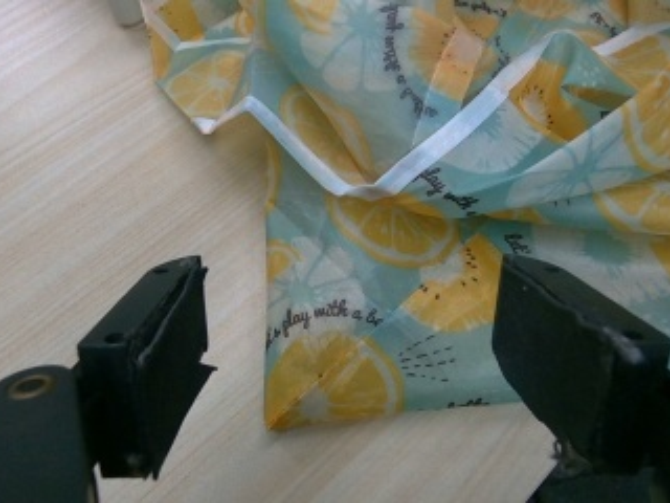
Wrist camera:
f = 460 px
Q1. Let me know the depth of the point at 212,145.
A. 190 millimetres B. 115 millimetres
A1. A

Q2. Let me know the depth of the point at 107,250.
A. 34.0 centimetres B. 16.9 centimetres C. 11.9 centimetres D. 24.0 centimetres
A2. B

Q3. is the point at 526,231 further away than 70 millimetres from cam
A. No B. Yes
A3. B

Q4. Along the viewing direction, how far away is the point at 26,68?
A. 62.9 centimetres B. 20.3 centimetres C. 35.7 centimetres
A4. B

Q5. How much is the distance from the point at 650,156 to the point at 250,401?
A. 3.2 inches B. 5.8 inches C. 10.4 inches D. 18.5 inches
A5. B

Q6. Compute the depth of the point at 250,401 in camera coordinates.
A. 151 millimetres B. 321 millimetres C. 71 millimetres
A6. A

